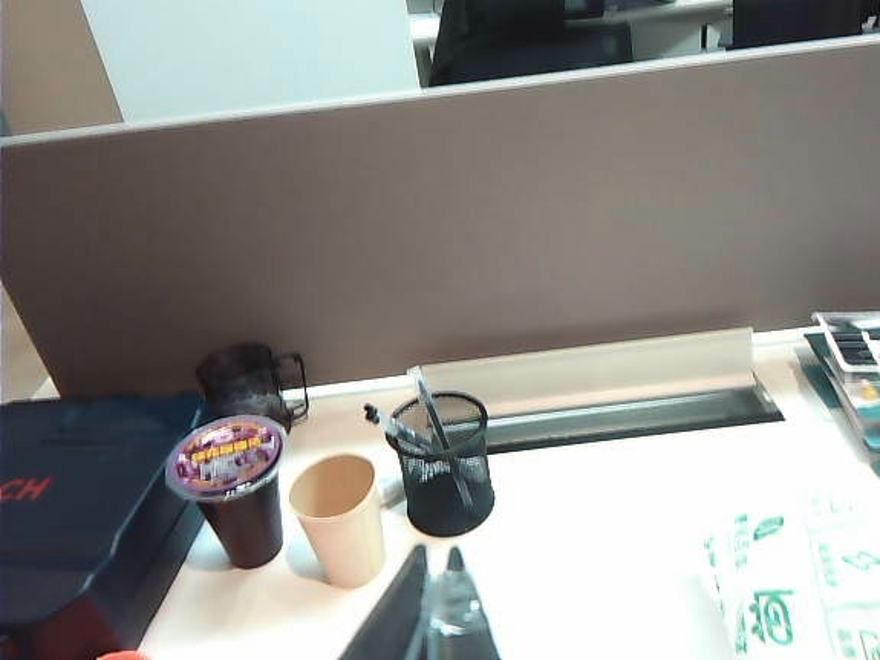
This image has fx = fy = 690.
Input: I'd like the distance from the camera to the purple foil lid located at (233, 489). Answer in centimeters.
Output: about 54.8 centimeters
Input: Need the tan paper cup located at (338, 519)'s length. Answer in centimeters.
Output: about 10.8 centimeters
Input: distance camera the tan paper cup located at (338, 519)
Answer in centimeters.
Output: about 53.4 centimeters
